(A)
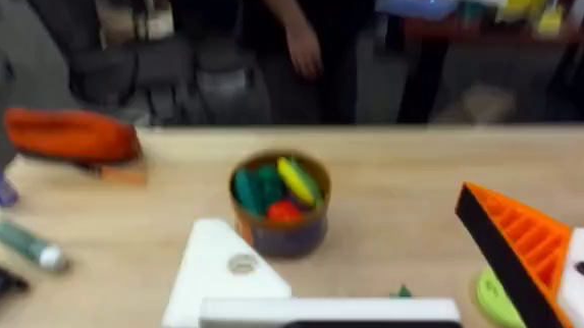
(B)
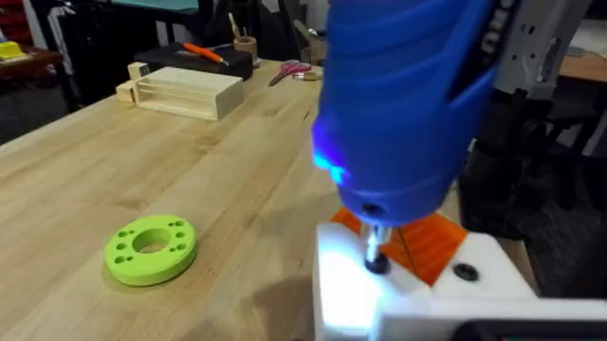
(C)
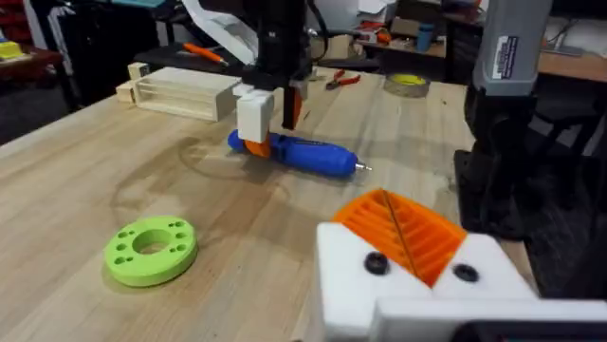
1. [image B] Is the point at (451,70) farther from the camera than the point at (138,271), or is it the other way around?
the point at (138,271)
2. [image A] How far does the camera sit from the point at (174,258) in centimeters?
about 51.8 centimetres
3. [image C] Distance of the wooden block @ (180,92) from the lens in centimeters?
about 66.2 centimetres
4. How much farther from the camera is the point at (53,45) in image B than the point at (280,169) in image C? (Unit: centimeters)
165.2 centimetres
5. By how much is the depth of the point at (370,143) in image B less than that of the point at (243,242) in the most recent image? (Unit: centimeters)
28.1 centimetres
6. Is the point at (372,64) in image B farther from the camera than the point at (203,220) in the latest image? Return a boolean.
false
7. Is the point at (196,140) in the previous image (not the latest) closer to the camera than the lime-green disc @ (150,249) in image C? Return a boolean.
false
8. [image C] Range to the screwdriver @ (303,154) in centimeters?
about 49.5 centimetres
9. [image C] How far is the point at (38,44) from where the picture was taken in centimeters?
about 322.5 centimetres
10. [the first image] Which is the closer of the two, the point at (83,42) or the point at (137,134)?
the point at (137,134)
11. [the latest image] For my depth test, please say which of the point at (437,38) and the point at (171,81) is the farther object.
the point at (437,38)
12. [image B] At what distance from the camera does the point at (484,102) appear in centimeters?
about 10.9 centimetres
